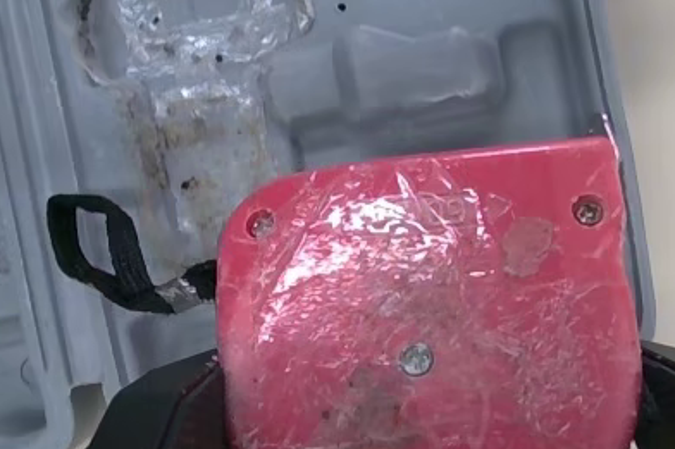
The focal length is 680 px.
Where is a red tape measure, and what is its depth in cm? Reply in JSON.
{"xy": [427, 386], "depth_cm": 8.9}
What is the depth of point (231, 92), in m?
0.157
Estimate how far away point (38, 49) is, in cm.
15.2
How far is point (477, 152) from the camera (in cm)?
9.3
